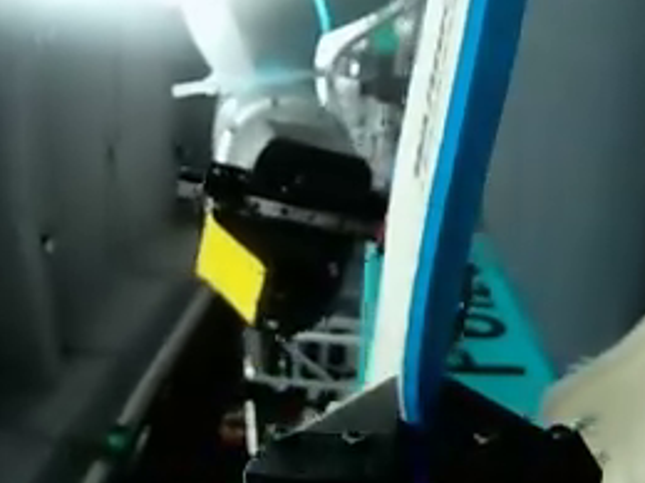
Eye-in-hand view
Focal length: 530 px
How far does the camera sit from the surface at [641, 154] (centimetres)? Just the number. 27.7
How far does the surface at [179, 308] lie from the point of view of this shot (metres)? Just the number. 4.663
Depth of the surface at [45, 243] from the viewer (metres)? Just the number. 3.303
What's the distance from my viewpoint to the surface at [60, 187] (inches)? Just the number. 133.3
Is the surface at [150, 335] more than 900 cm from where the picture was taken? no
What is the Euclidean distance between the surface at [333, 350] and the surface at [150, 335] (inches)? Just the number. 61.1
